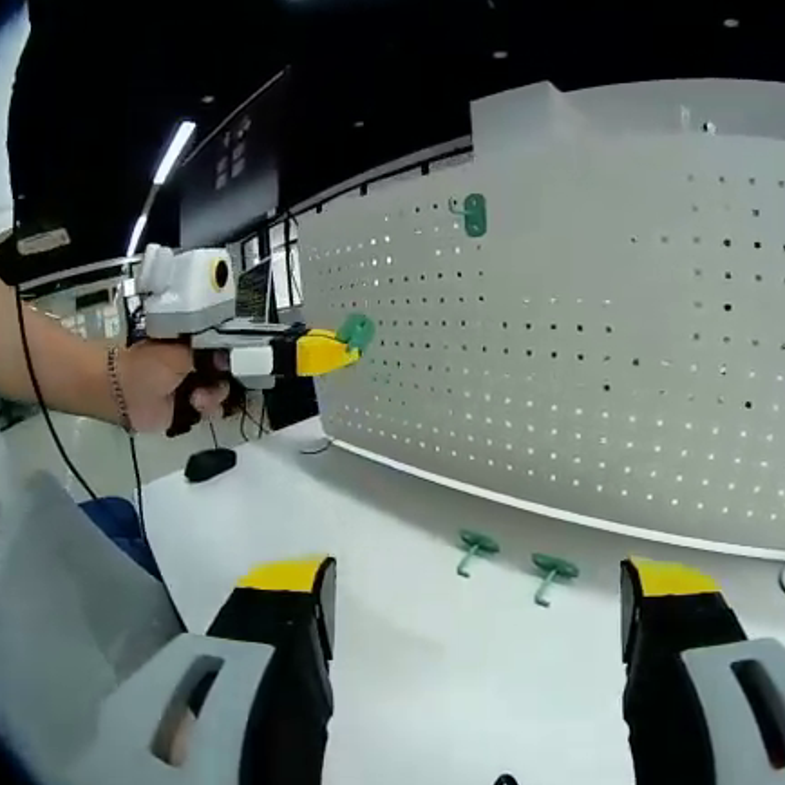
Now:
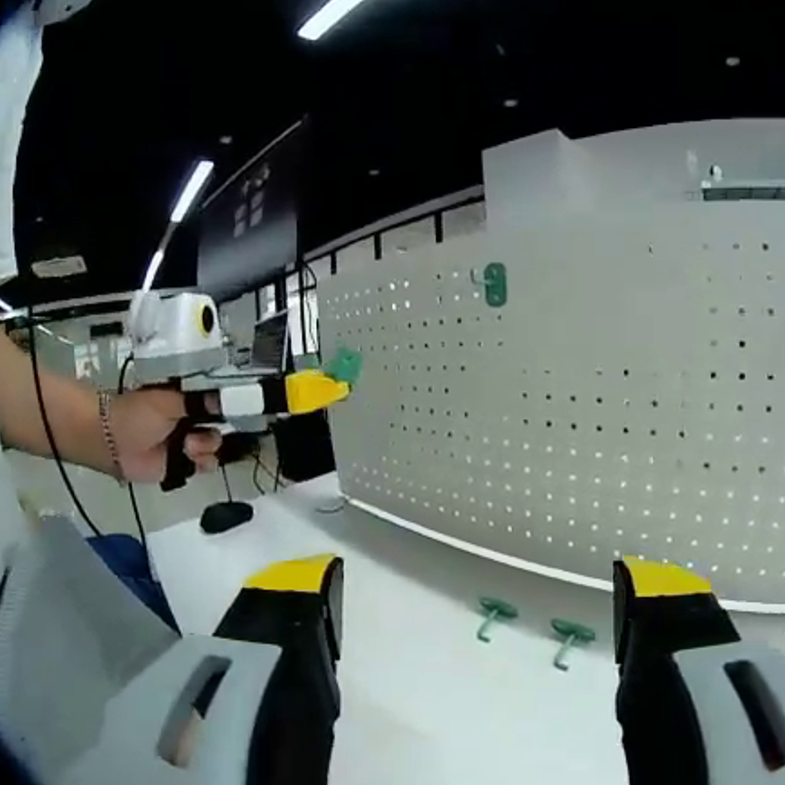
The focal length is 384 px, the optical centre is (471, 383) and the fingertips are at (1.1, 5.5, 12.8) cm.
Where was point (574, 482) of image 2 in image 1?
[555, 413]
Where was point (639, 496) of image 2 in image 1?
[622, 428]
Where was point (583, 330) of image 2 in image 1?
[565, 258]
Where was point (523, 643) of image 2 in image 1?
[504, 578]
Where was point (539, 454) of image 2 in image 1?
[521, 385]
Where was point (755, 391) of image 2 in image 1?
[741, 324]
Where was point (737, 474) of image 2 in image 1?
[722, 408]
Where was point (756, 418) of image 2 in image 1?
[743, 352]
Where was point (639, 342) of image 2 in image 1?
[622, 273]
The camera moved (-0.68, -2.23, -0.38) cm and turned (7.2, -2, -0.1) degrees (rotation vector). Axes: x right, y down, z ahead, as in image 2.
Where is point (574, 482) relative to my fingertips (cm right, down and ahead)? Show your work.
In image 1: (555, 413)
Lens distortion: too large to triangulate
Depth by eye: about 36.1 cm
Right of the camera: about 10.2 cm
Down from the camera: about 9.8 cm
Offset = (right, down, depth) - fingertips = (10.2, 9.8, 36.1) - (1.1, 5.5, 12.8) = (9.1, 4.3, 23.3) cm
Would closing now pinch that exact spot? no
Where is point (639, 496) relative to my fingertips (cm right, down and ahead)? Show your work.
In image 1: (622, 428)
Lens distortion: too large to triangulate
Depth by eye: about 32.3 cm
Right of the camera: about 15.7 cm
Down from the camera: about 10.6 cm
Offset = (right, down, depth) - fingertips = (15.7, 10.6, 32.3) - (1.1, 5.5, 12.8) = (14.6, 5.1, 19.5) cm
Would closing now pinch that exact spot? no
